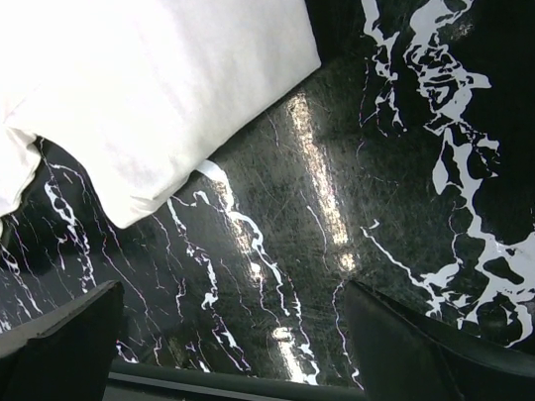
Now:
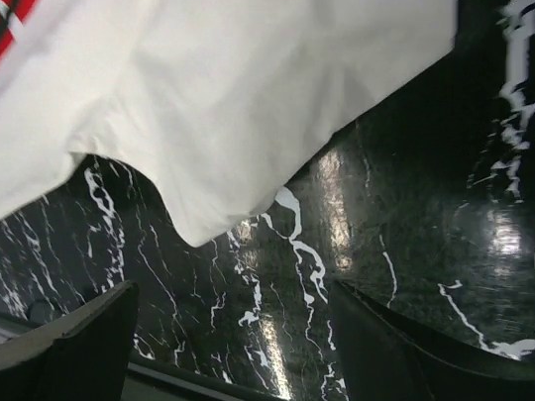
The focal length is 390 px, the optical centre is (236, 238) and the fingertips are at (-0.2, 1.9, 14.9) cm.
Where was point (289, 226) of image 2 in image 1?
[223, 199]
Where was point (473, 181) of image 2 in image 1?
[363, 119]
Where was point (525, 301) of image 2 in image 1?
[436, 227]
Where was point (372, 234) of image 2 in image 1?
[293, 190]
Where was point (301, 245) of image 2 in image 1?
[236, 215]
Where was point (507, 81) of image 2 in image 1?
[367, 20]
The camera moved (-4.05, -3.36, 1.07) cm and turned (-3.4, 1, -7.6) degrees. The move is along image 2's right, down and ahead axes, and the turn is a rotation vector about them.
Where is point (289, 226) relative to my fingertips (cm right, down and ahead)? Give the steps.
Match in image 1: (223, 199)
Lens distortion: small
Corrected for the turn = (223, 199) rotated by (3.4, -1, 7.6) degrees = (223, 174)
Shift in x = 223 - 289 = -66 px
Pixels from centre = 223 - 236 = -13 px
Depth = (focal length × move right - pixels from centre × move ahead) / shift = (390 × (-4.05) - (-13) × 1.07) / (-66) = (-1579.5 - (-13.91)) / (-66) = -1565.59 / (-66) = 23.7 cm
Right of the camera = (x - centre x) × depth / focal length = (289 - 236) × 23.7 / 390 = 3.2 cm
Down from the camera = (y - centre y) × depth / focal length = (226 - 238) × 23.7 / 390 = -0.7 cm
Offset = (right, down, depth) - fingertips = (3.2, -0.7, 23.7) - (-0.2, 1.9, 14.9) = (3.4, -2.6, 8.8) cm
Between the fingers? no
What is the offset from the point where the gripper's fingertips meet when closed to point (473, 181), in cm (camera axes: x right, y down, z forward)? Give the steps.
Match in image 1: (363, 119)
Lens distortion: small
Corrected for the turn = (363, 119) rotated by (3.4, -1, 7.6) degrees = (374, 112)
Shift in x = 374 - 473 = -99 px
Pixels from centre = 374 - 236 = 138 px
Depth = (focal length × move right - pixels from centre × move ahead) / shift = (390 × (-4.05) - 138 × 1.07) / (-99) = (-1579.5 - 147.66) / (-99) = -1727.16 / (-99) = 17.4 cm
Right of the camera ≈ 10.7 cm
Down from the camera ≈ -2.6 cm
Offset = (right, down, depth) - fingertips = (10.7, -2.6, 17.4) - (-0.2, 1.9, 14.9) = (10.9, -4.5, 2.5) cm
Between the fingers? no
